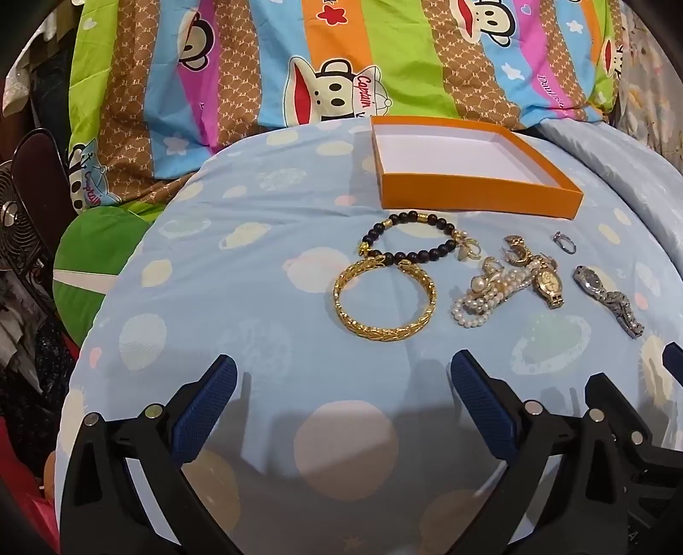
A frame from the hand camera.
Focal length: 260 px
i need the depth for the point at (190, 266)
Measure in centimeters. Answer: ~19.1 centimeters
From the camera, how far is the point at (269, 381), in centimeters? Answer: ~12.6 centimeters
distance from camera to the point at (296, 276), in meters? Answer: ~0.173 meters
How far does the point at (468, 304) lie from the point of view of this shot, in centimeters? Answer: ~13.8 centimeters
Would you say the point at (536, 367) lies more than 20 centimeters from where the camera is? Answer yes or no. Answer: no
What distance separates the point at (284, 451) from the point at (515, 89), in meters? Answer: ~0.734 meters
